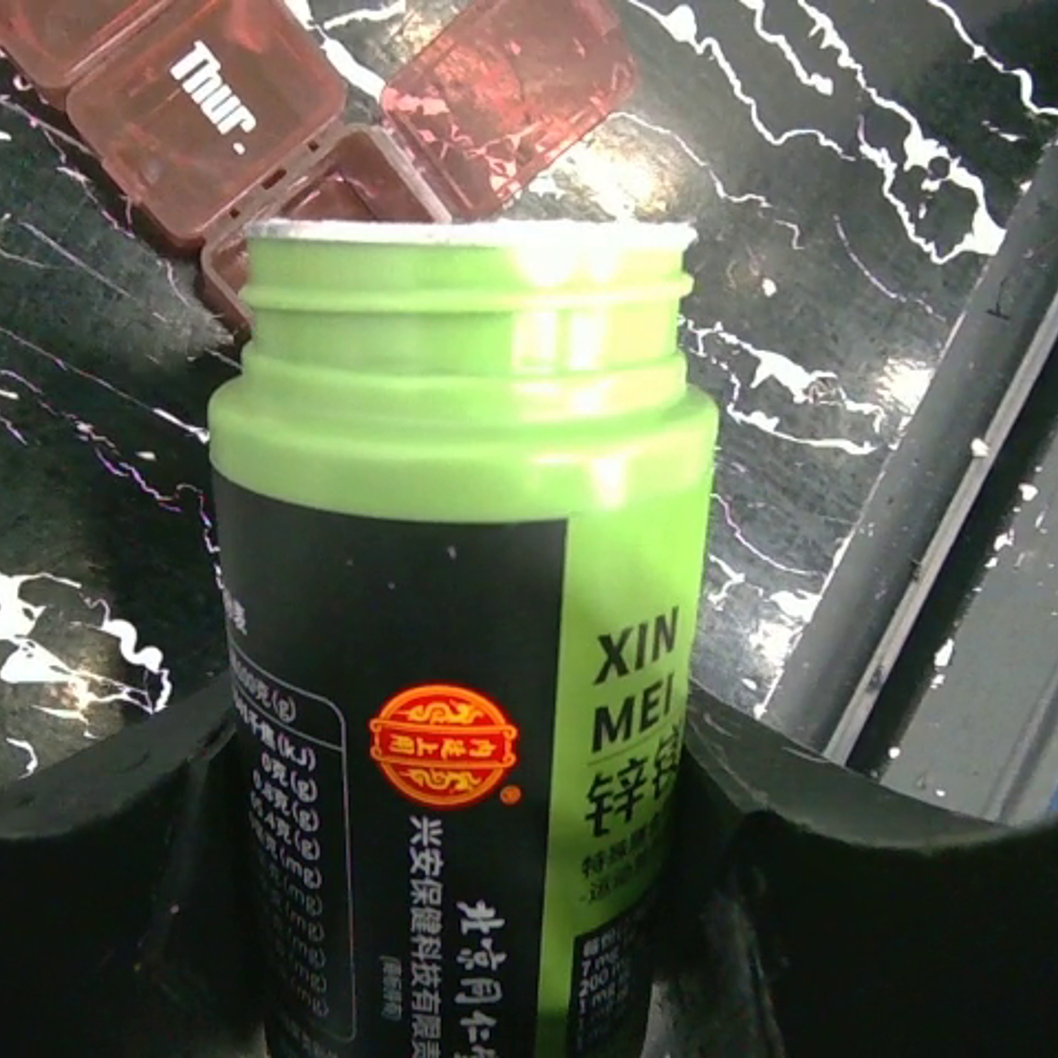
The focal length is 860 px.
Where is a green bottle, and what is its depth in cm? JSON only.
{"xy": [463, 439], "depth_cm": 6.5}
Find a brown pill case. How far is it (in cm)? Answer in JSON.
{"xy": [206, 104], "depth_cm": 13.6}
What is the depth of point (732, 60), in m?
0.188
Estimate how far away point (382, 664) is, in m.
0.072
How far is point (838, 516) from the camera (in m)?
0.213
